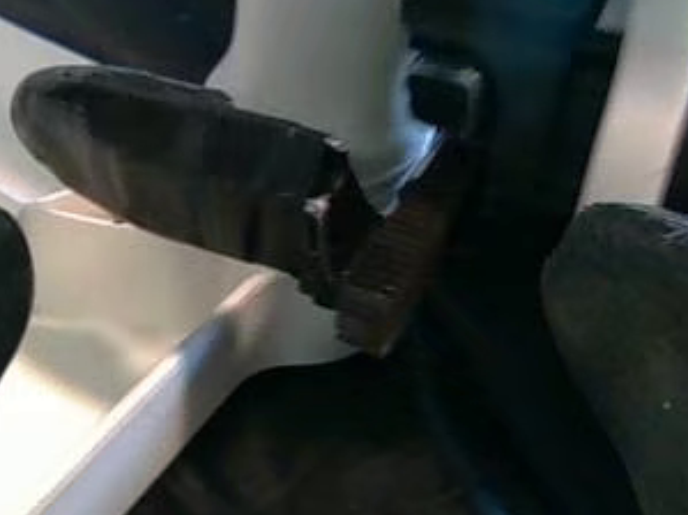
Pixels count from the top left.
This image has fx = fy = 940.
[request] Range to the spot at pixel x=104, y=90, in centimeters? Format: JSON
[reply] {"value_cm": 15.9}
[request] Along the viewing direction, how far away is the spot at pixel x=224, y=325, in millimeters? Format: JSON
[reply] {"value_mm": 174}
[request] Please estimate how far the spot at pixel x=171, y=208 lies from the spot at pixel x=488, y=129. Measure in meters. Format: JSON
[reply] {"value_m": 0.056}
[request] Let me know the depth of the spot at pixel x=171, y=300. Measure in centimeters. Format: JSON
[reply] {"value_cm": 18.6}
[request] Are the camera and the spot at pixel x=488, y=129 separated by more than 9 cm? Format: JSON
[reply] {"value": true}
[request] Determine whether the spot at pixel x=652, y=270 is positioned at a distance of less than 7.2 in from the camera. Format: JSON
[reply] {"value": true}
